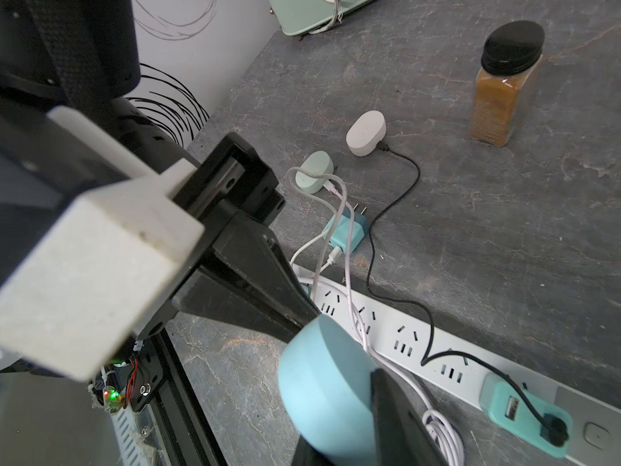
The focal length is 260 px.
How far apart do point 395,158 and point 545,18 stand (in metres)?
0.277

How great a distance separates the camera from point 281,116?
481mm

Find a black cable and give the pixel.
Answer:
(416,173)

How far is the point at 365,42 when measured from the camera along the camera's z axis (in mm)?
498

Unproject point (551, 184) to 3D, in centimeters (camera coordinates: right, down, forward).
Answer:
(27.1, -5.1, 27.2)

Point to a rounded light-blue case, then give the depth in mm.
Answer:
(328,383), 68 mm

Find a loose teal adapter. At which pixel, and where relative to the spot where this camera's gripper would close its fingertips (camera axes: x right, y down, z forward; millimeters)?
(342, 235), offset (33, -47, 227)

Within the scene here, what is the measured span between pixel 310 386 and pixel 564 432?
216mm

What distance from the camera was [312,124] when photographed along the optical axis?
44.1 cm

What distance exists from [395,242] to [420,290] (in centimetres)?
6.1

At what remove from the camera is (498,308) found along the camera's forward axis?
26.6 cm

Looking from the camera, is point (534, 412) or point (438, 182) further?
point (438, 182)

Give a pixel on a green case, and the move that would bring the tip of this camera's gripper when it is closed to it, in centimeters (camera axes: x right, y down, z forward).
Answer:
(319, 163), offset (0.7, -14.5, 29.0)

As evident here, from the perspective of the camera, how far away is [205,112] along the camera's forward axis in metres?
0.678

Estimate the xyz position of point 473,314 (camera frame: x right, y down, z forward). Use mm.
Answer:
(177, 82, 270)

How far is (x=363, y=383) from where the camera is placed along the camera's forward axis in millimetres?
71

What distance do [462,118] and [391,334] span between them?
29.7 cm

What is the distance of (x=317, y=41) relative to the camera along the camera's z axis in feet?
1.808

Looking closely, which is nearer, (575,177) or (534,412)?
(534,412)

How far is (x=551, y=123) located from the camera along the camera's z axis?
29.3 centimetres

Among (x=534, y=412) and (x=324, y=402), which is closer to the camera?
(x=324, y=402)
